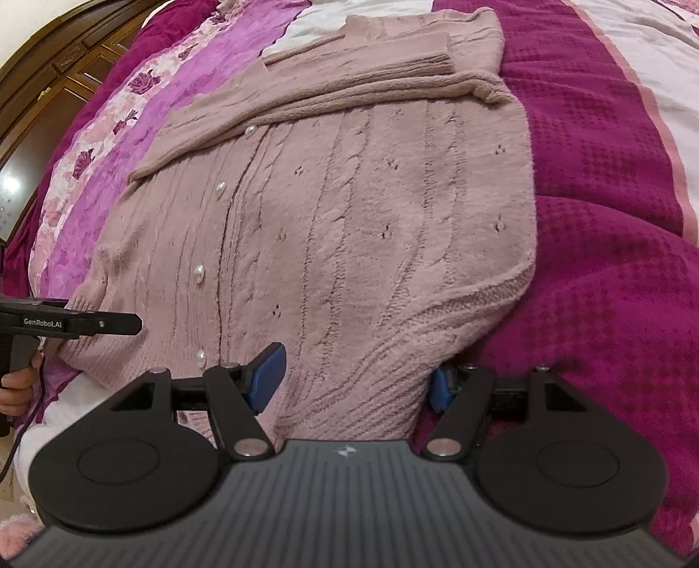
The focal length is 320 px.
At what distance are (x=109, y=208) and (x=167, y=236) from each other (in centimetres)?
21.2

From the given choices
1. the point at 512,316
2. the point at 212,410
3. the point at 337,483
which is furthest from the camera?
the point at 512,316

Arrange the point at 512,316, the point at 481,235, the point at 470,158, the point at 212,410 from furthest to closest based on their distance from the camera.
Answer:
the point at 470,158 → the point at 481,235 → the point at 512,316 → the point at 212,410

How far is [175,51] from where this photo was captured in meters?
0.88

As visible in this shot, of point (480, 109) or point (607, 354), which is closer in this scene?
point (607, 354)

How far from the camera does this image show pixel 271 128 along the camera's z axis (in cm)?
26.0

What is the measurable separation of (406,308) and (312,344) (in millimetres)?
56

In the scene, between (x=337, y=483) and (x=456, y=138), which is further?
(x=456, y=138)

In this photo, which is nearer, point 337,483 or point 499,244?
point 337,483

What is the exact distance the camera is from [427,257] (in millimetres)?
155

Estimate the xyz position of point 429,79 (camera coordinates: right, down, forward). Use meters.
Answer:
(0.058, -0.138, 0.198)

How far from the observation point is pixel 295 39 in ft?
1.37

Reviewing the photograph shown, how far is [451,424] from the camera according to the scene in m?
0.06

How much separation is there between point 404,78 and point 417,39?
79 mm

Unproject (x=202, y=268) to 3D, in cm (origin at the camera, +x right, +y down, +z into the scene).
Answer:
(-10.6, -0.3, 22.3)

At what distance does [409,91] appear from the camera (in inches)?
8.14

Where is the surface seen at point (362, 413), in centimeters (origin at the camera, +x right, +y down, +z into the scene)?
(0.6, 6.1, 13.2)

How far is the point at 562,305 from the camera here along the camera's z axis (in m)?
0.11

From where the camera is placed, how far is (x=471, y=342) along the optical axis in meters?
0.13

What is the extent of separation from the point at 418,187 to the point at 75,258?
489 millimetres

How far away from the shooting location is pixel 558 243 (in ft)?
0.40

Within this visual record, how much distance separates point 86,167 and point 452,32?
2.778ft

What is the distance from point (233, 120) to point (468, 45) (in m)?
0.23
